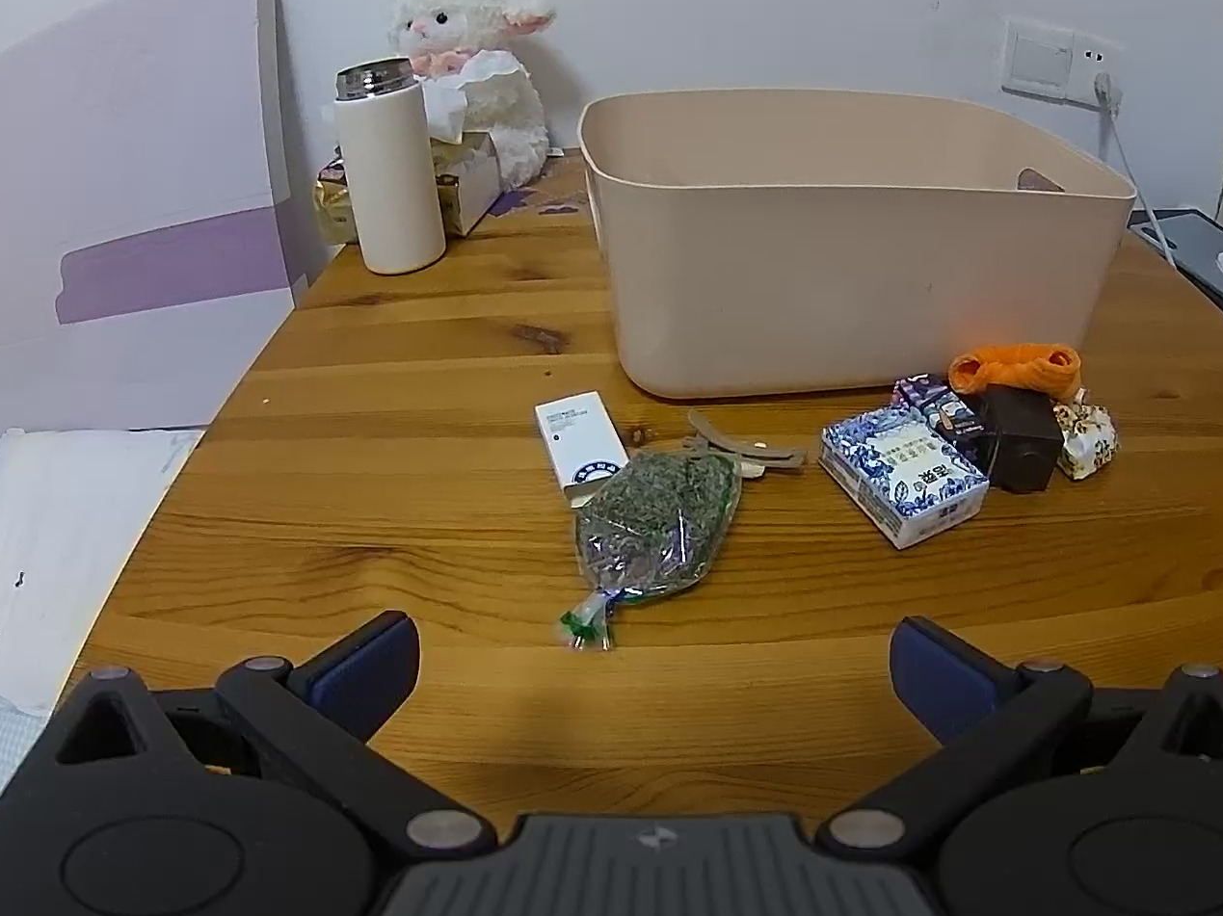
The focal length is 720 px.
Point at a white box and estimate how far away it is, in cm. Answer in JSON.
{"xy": [579, 445], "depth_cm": 31.3}
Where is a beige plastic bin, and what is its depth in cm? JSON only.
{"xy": [849, 252], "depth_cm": 29.5}
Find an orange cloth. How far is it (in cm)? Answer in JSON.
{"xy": [1013, 367], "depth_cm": 31.0}
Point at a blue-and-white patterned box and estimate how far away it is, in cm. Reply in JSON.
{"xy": [902, 479], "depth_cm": 27.9}
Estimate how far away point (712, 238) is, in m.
0.286
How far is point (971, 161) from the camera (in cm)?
45.4
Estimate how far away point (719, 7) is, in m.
0.625
